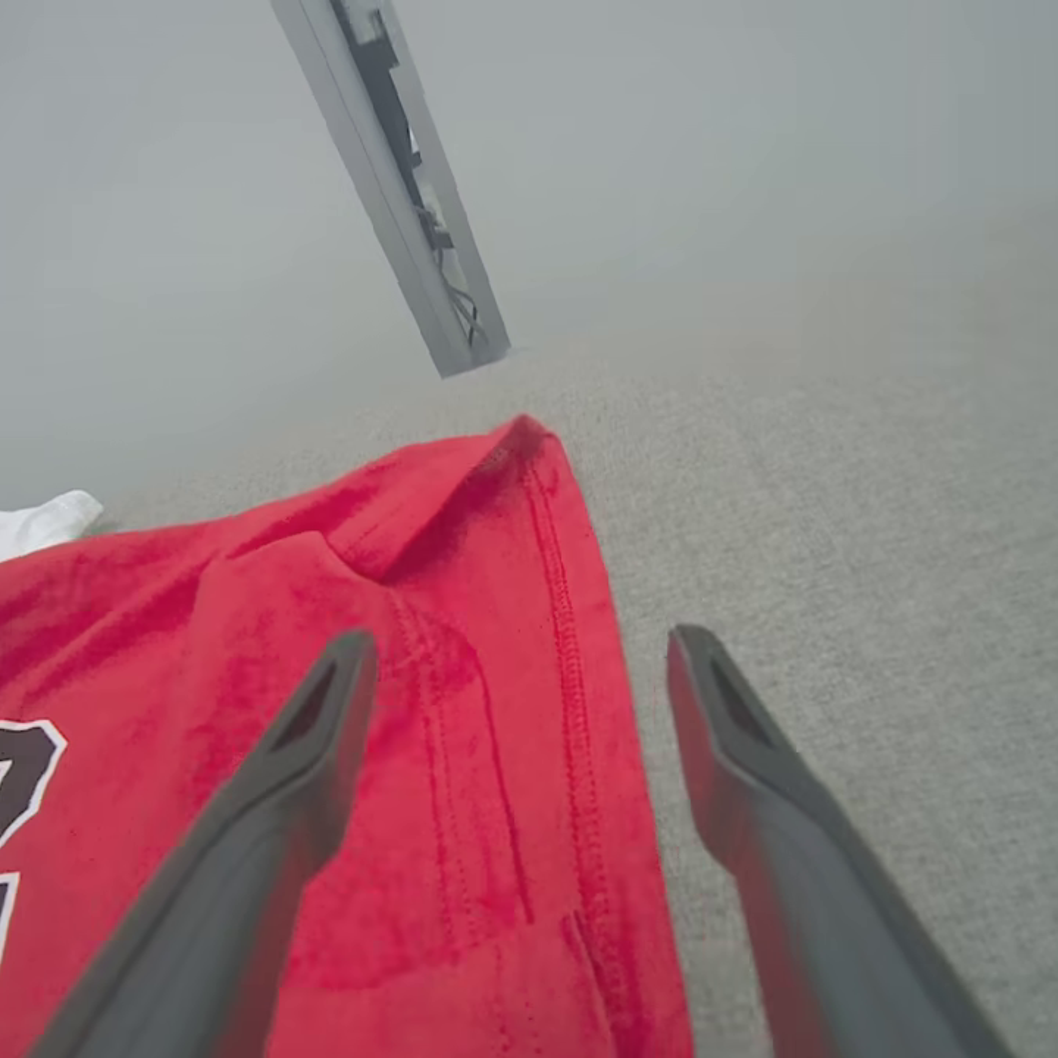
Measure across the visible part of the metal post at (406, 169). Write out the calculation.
True size ≈ 7.5 cm
Opposite edges: (357, 192), (444, 153)
Size in the image = sqrt((444 - 357)^2 + (192 - 153)^2) = 95 px
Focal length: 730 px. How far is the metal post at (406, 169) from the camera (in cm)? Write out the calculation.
Depth = focal length * true size / size in the image = 730 * 7.5 / 95 = 57.6 cm
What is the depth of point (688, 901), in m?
0.141
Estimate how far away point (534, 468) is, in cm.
24.6
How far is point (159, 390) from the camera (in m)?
0.663
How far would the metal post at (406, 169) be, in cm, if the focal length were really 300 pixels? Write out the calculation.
Depth = focal length * true size / size in the image = 300 * 7.5 / 95 = 23.7 cm
